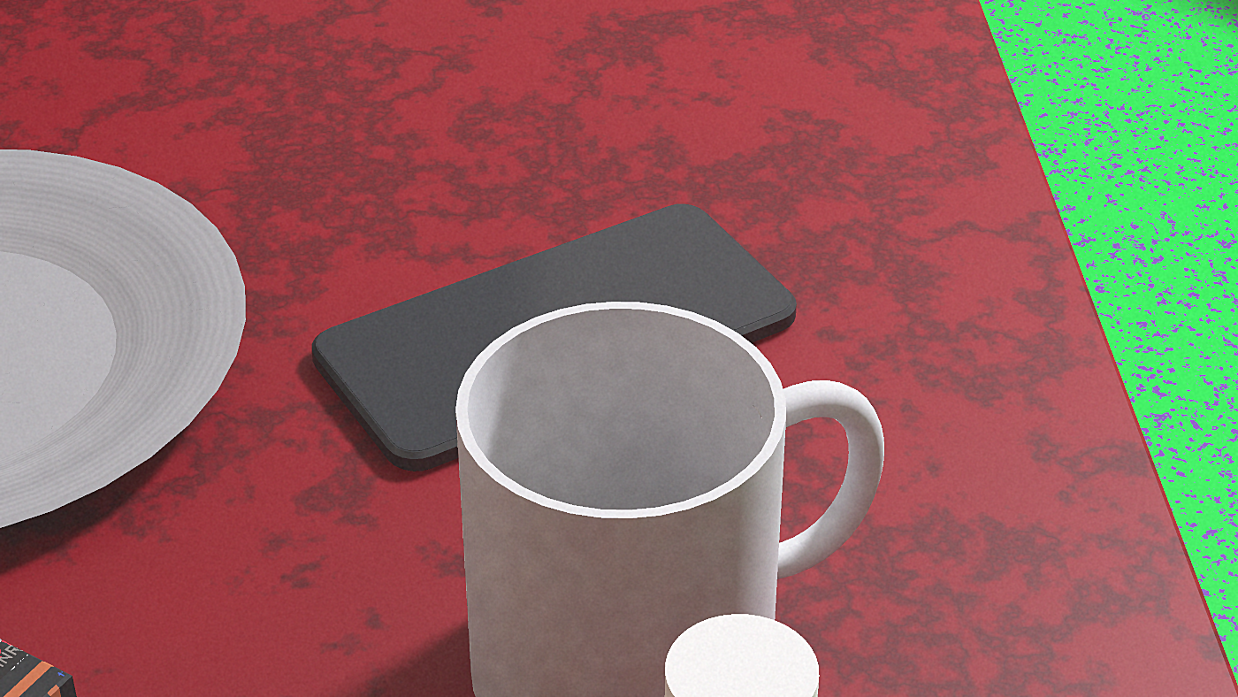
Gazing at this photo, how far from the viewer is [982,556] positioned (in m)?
0.731

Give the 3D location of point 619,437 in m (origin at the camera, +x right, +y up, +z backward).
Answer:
(0.000, -0.025, -0.695)

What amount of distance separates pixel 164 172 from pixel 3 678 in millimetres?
344

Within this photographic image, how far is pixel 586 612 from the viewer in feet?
2.045

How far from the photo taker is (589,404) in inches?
26.99

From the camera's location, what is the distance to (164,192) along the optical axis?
84.8cm

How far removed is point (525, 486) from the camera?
0.692 metres

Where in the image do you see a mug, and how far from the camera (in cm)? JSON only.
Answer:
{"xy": [629, 447], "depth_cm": 69.7}

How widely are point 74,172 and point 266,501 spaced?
0.175 meters

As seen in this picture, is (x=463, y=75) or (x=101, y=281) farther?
(x=463, y=75)

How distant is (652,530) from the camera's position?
0.604 m

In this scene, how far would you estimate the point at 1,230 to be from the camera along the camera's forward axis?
84.6 cm

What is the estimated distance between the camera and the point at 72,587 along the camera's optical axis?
721 mm

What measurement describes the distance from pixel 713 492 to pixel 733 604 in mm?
43

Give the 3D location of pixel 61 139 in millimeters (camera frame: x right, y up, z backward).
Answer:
(-206, 77, -901)

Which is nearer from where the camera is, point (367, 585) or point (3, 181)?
point (367, 585)

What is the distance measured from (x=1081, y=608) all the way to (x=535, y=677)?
17.2 centimetres

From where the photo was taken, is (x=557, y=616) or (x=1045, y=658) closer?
(x=557, y=616)
